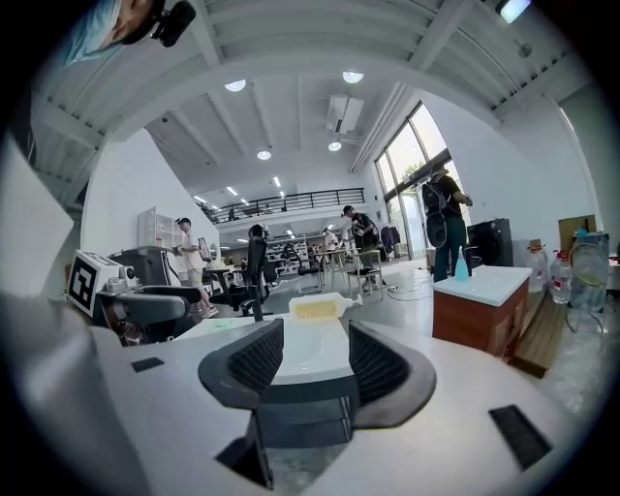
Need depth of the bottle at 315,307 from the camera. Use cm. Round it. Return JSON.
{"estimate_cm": 57}
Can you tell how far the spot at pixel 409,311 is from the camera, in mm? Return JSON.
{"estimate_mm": 1346}
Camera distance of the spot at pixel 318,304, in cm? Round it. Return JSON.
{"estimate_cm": 57}
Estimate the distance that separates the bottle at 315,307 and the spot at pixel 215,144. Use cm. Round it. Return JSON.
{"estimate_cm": 735}
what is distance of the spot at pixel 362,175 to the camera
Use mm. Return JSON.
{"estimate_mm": 6476}
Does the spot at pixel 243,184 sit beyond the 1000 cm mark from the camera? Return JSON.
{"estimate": false}
